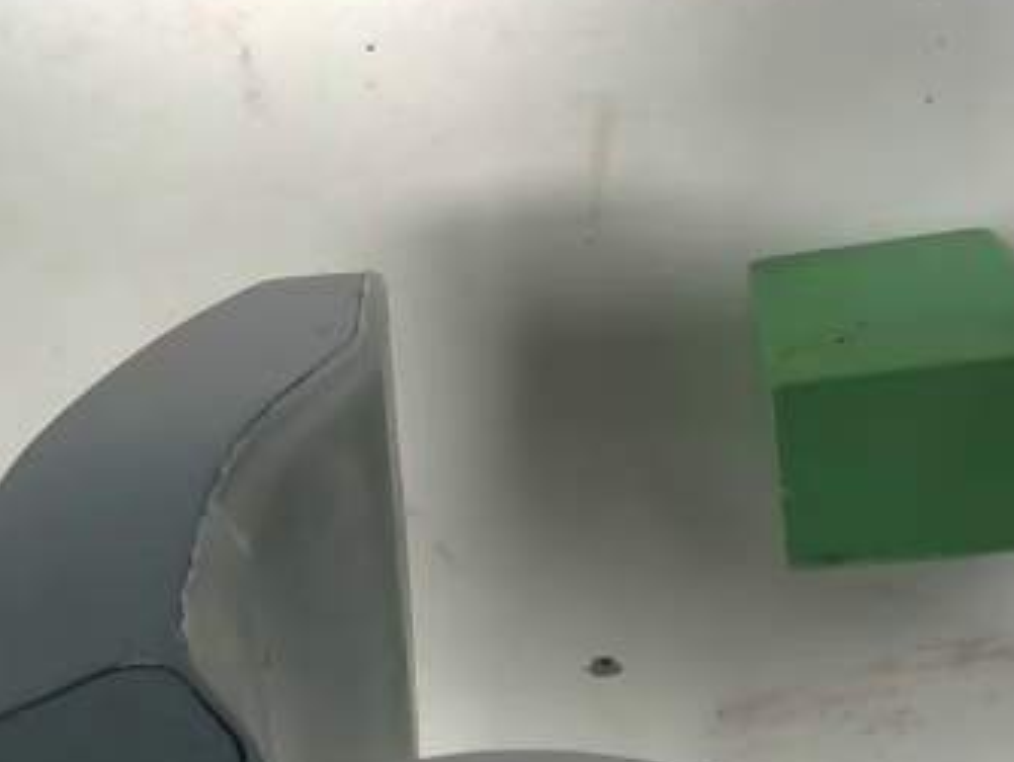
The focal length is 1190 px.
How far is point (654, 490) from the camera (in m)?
0.247
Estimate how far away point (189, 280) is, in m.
0.235
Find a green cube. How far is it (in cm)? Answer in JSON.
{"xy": [906, 350], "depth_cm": 18.3}
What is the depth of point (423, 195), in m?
0.216
